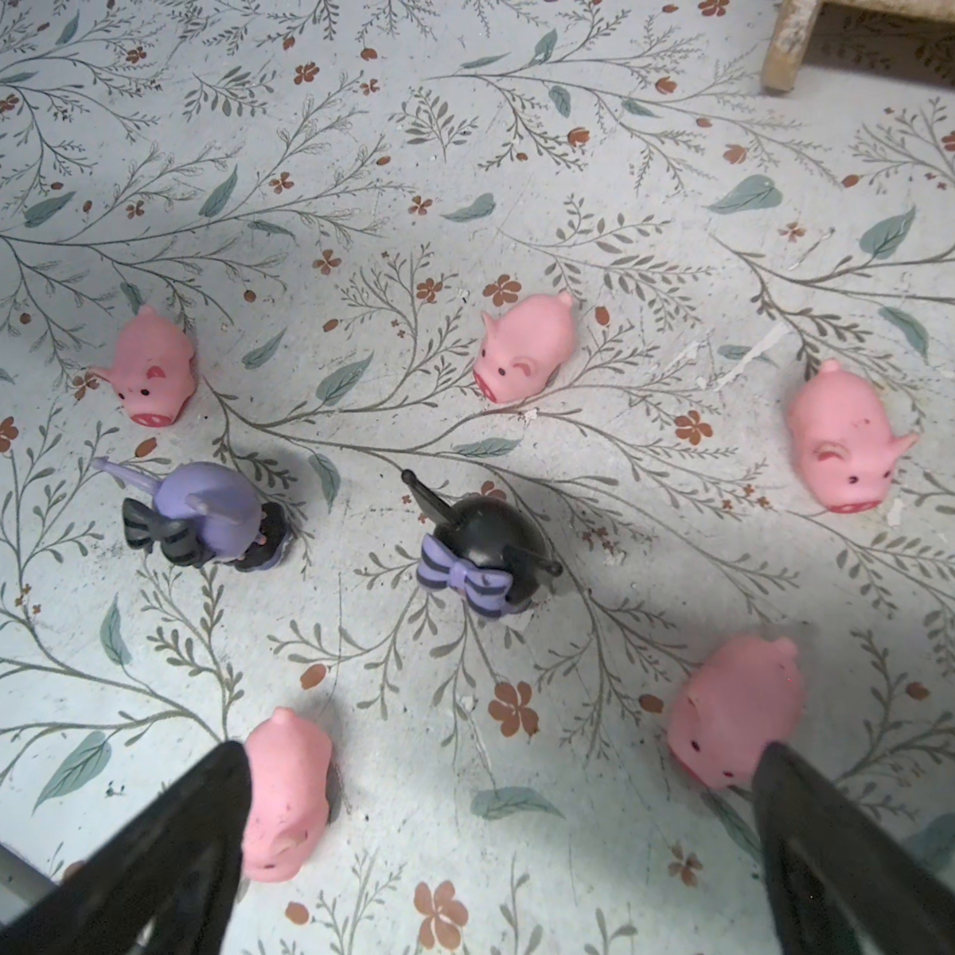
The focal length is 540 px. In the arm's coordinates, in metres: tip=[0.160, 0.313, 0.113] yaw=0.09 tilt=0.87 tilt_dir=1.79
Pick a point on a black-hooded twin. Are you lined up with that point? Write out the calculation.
Black-hooded twin: pixel (493, 546)
Going straight down, the gripper lands at: (545, 734)
Error right in the image ≈ -0.010 m
Error up in the image ≈ 0.050 m
Image right, in the arm's axes = (cos(yaw), sin(yaw)) = (cos(0.09), sin(0.09)) = (0.996, 0.090)
Image up, in the arm's axes = (-sin(yaw), cos(yaw)) = (-0.090, 0.996)
Move = error right · image right + error up · image up = -0.010 · (0.996, 0.090) + 0.050 · (-0.090, 0.996) = (-0.014, 0.049) m
Target = tip + move = (0.160, 0.313) + (-0.014, 0.049) = (0.146, 0.362) m
Length of the move = √((-0.014)² + 0.049²) = 0.051 m
Lined up (within 0.02 m)? 0.051 ≥ 0.02, so no
